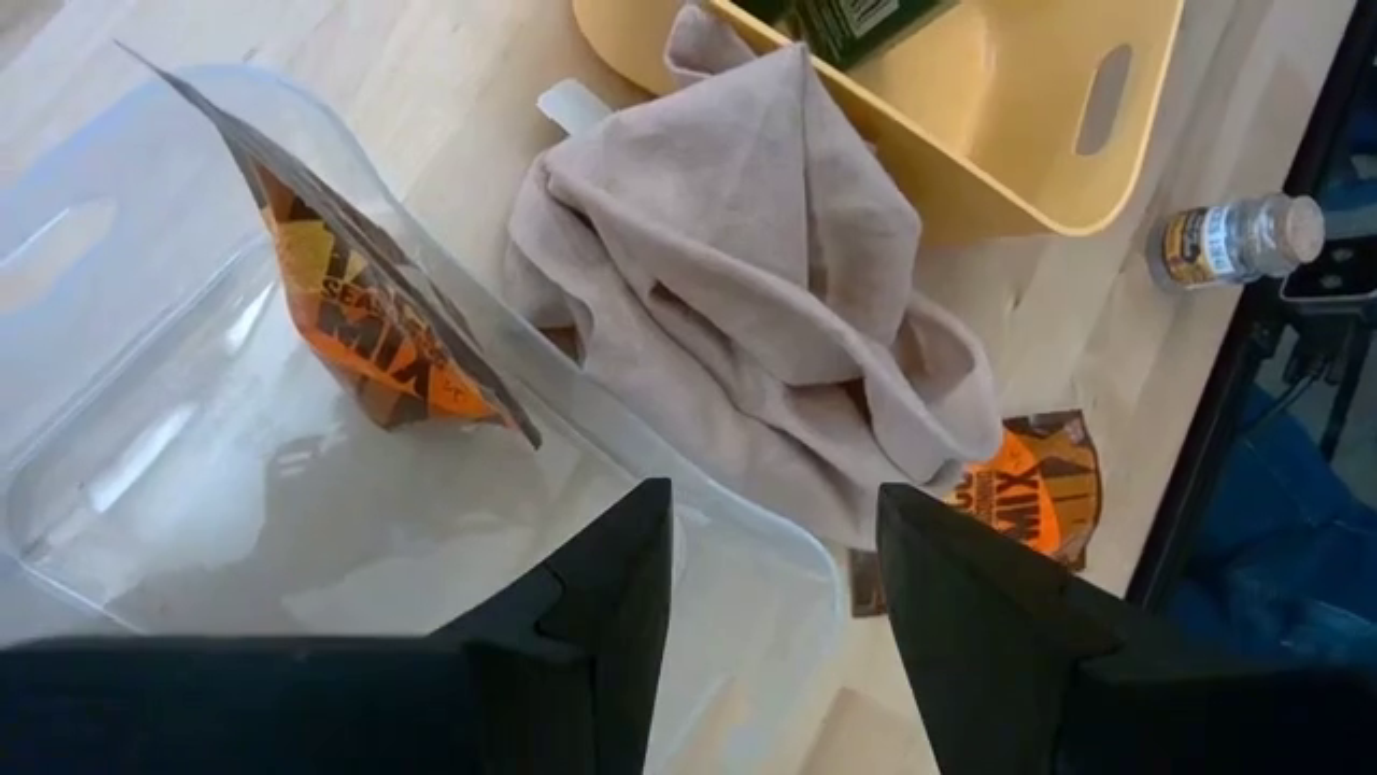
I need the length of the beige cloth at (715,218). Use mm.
144 mm.
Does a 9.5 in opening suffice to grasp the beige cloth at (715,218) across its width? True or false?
True.
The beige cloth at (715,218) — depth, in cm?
19.2 cm.
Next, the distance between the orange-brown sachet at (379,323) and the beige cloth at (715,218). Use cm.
9.1 cm.
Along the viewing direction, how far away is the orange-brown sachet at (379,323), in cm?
17.0 cm.
